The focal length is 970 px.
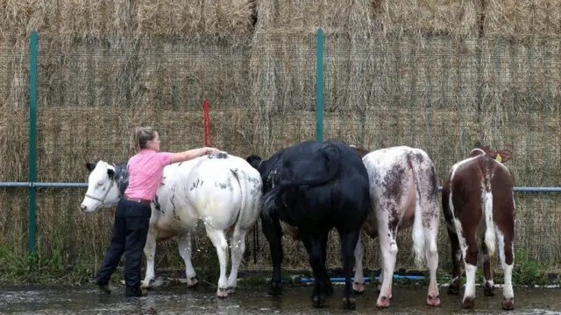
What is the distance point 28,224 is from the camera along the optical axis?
1270 centimetres

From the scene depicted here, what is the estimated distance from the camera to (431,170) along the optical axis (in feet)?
34.4

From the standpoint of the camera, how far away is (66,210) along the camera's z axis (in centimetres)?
1274

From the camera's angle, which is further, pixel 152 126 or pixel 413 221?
pixel 152 126

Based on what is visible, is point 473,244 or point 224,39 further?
point 224,39

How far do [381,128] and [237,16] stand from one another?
2453 mm

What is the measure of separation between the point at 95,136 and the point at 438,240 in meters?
4.70

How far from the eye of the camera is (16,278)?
39.9 feet

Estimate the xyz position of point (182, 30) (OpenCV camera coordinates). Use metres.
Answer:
(-1.31, -1.71, 13.02)

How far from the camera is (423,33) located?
42.6 feet

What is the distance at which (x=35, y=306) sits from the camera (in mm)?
10516

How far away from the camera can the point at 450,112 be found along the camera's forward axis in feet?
42.2

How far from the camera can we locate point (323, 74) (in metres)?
12.9

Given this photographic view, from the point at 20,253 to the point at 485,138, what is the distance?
626cm

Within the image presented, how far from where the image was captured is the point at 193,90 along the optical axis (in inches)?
509

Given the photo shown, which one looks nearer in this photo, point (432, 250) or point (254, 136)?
point (432, 250)

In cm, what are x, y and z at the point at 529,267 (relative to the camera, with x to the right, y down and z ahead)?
(311, 137, 1210)

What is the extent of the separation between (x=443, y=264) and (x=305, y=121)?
2614mm

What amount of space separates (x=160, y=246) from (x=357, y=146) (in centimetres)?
289

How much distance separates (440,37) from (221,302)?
15.8ft

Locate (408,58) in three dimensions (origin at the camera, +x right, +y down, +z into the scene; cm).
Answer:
(170, -133, 1292)
